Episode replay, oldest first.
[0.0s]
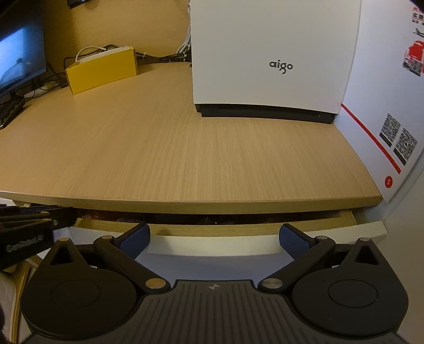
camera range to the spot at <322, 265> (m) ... 0.072
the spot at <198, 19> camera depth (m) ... 0.162
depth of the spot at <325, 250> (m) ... 0.075
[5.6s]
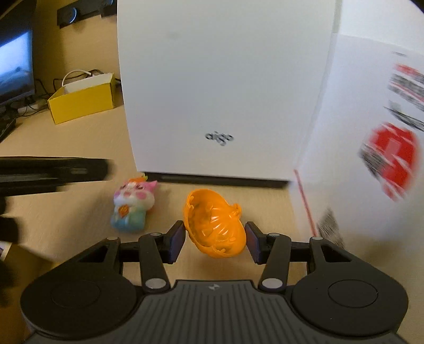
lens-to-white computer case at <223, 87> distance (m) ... 0.151
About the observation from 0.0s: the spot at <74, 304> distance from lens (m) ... 0.039
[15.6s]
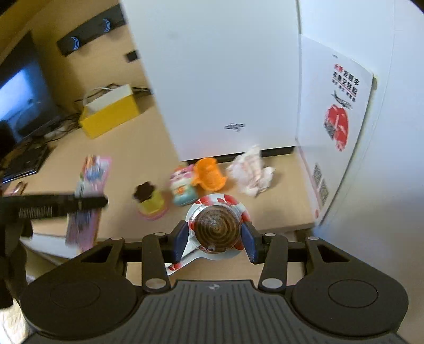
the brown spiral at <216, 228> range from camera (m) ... 0.133
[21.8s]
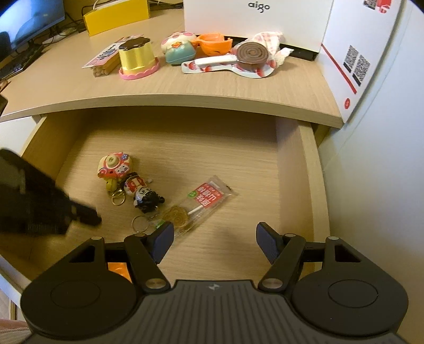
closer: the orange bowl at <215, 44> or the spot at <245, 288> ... spot at <245, 288>
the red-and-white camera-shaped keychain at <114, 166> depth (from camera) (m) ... 0.262
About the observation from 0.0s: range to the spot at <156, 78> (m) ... 0.401
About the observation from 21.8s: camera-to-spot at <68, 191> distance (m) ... 0.277
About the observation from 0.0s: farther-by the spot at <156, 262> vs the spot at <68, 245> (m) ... 0.054
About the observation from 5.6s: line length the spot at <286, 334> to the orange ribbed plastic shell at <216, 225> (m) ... 0.102
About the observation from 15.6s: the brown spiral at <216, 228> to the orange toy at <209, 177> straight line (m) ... 0.172
